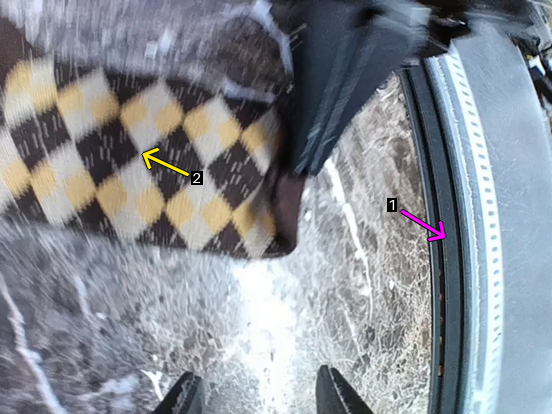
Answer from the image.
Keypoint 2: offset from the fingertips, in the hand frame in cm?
5.0 cm left, then 6.1 cm up, then 6.5 cm forward.
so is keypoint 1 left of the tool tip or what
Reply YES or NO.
NO.
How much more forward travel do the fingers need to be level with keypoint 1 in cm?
11.5 cm.
